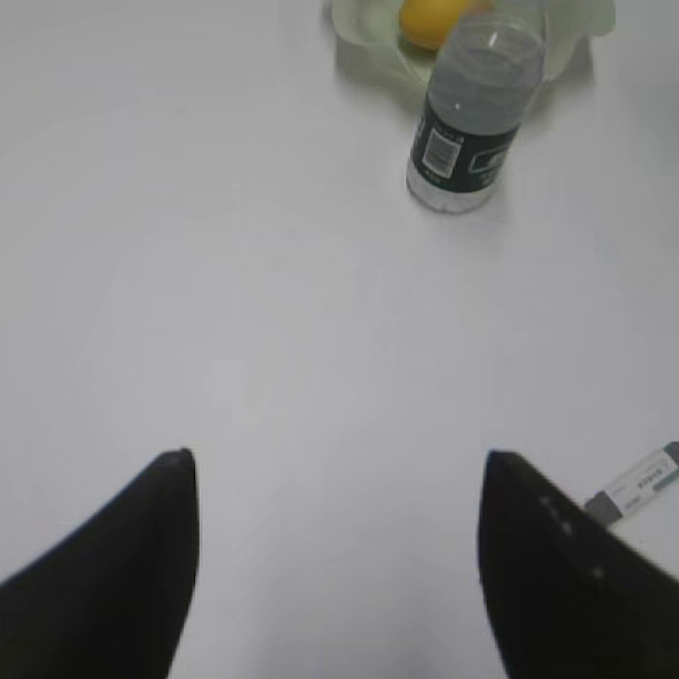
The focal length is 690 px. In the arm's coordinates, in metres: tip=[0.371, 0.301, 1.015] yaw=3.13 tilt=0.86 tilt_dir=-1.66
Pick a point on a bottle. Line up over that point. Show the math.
Bottle: at (487, 74)
Going straight down, the gripper lands at: (283, 628)
Offset right in the image ≈ 0.093 m
Offset up in the image ≈ 0.256 m
Image right, in the arm's axes = (cos(yaw), sin(yaw)) = (cos(3.13), sin(3.13)) = (-1.000, 0.012)
Image up, in the arm's axes = (-sin(yaw), cos(yaw)) = (-0.012, -1.000)
Move = offset right × image right + offset up × image up = 0.093 × (-1.000, 0.012) + 0.256 × (-0.012, -1.000) = (-0.096, -0.255) m
Goal = tip + move = (0.371, 0.301) + (-0.096, -0.255) = (0.275, 0.046) m
Length of the move = √((-0.096)² + (-0.255)²) = 0.272 m
Lined up already (within 0.02 m)? 0.272 ≥ 0.02, so no
